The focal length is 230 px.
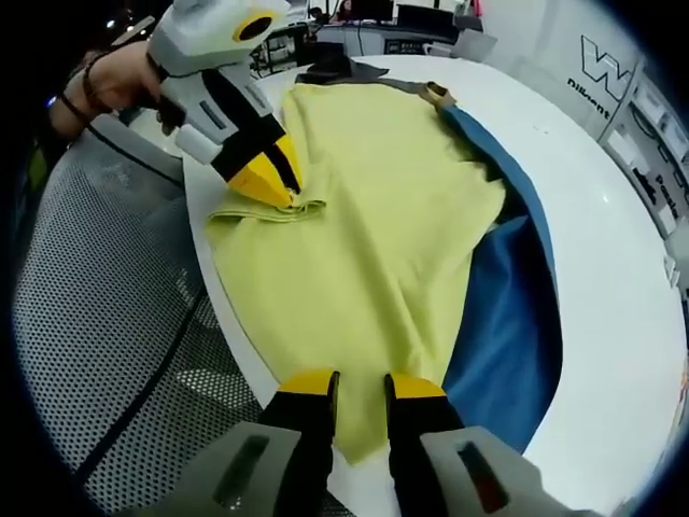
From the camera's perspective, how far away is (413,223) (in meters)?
0.158

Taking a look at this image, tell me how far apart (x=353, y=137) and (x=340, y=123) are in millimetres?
35

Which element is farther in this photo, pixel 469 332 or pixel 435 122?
pixel 435 122

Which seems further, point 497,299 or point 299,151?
point 299,151

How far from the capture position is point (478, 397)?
4.29 inches

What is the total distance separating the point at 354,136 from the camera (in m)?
0.206

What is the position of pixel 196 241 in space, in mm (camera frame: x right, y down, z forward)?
(-138, -24, 158)

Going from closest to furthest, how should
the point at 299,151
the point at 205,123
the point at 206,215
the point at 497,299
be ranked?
1. the point at 205,123
2. the point at 497,299
3. the point at 206,215
4. the point at 299,151

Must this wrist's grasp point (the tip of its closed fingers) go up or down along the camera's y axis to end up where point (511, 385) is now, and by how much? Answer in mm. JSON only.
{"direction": "down", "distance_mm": 21}

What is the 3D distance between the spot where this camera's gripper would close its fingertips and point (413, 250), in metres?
0.075

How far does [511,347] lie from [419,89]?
37.1cm

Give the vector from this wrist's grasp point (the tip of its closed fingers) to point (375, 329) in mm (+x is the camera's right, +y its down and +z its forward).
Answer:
(-1, -20, 2)

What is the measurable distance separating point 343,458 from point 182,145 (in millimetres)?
206

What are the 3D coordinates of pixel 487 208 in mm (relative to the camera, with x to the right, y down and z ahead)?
(98, -46, 148)

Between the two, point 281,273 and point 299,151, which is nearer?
point 281,273

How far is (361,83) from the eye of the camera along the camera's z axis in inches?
10.42

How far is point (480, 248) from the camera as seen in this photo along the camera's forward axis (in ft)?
0.466

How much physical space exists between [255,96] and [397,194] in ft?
0.459

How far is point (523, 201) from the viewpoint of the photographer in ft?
0.456

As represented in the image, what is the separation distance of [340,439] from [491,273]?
0.462ft

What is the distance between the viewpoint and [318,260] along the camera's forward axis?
14.8cm

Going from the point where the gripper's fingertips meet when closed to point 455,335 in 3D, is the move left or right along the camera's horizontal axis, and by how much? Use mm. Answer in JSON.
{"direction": "right", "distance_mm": 49}

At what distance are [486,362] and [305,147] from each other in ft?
0.774

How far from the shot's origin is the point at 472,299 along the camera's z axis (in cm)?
13.3

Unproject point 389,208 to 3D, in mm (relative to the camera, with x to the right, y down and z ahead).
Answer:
(23, -45, 164)

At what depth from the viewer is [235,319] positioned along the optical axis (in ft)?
0.435

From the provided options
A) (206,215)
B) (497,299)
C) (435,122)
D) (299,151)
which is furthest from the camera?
(435,122)
